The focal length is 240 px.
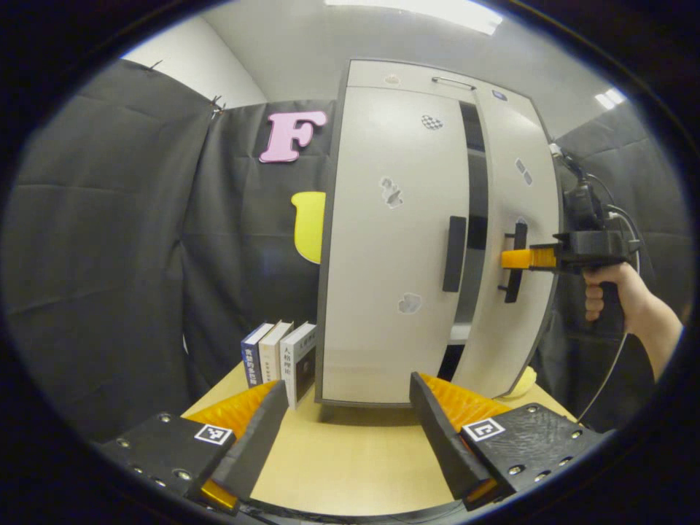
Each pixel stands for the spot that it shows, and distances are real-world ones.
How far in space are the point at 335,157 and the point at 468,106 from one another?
390 millimetres

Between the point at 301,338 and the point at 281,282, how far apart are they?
406 millimetres

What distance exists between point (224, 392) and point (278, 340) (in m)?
0.343

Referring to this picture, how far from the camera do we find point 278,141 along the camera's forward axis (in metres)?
0.895

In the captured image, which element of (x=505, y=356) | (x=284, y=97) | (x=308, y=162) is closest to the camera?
(x=505, y=356)

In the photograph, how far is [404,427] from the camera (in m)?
0.476

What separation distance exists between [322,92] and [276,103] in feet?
4.567

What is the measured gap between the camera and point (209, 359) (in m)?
0.886

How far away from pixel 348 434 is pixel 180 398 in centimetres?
79.1

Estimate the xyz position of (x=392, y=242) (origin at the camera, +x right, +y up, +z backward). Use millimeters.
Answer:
(78, 42, -419)

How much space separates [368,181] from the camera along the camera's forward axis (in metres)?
0.409

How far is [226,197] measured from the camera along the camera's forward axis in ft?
2.861

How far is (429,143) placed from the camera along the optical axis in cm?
39.2

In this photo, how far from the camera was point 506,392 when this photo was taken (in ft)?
1.402

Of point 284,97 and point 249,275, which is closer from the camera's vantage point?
point 249,275

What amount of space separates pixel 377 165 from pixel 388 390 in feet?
1.803

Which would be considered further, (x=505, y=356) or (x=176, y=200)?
(x=176, y=200)

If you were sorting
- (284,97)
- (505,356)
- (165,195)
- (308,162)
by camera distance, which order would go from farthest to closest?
1. (284,97)
2. (308,162)
3. (165,195)
4. (505,356)

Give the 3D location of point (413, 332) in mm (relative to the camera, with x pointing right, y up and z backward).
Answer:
(129, -160, -437)

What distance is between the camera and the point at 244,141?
878 mm

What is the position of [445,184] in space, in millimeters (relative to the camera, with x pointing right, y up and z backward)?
(186, 172, -400)

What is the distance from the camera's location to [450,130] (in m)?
0.385

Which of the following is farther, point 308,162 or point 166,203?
point 308,162
